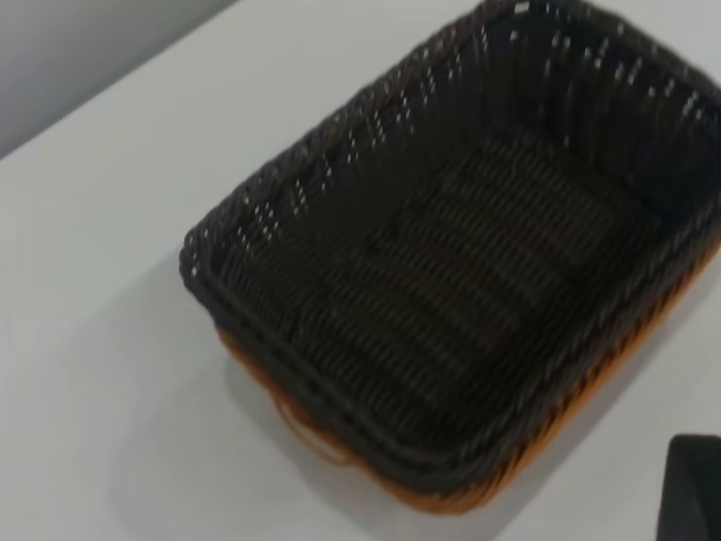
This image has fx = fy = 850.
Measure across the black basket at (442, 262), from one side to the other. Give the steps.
Real span ≈ 22.8 cm
Edge pixels: (352, 100), (621, 349)
Span in the image = √((621 - 352)² + (349 - 100)²) = 367 px
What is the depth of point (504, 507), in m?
0.521
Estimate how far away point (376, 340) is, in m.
0.567
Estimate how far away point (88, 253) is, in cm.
64.2
